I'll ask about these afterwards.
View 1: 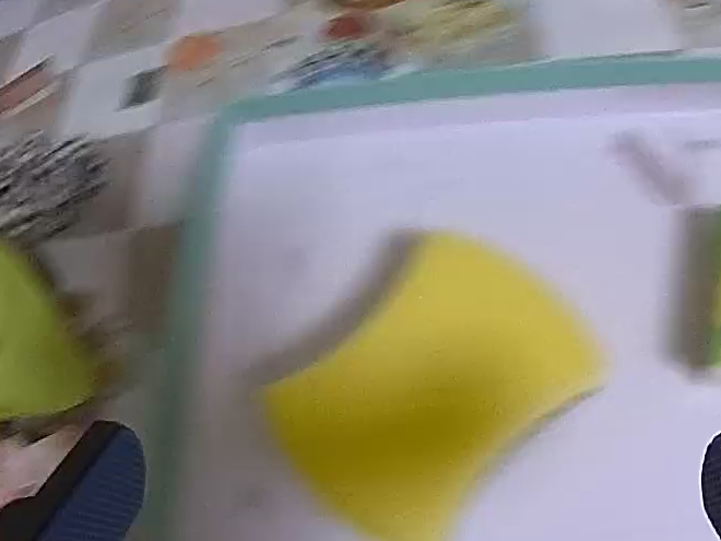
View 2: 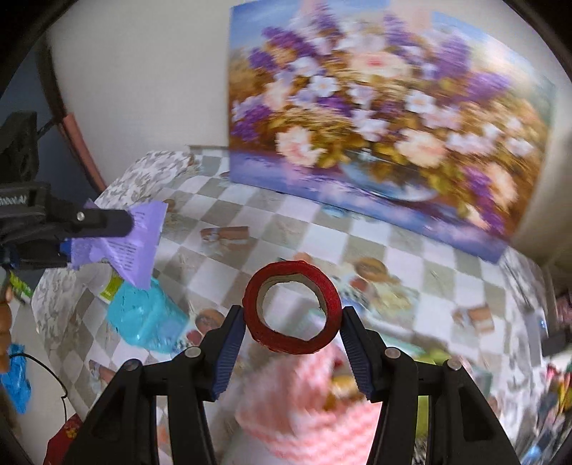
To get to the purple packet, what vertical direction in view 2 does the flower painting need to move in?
Down

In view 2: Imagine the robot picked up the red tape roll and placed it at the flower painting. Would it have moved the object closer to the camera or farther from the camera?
Farther

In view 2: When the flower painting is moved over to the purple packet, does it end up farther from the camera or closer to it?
Closer

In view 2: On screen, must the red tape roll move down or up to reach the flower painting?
Up

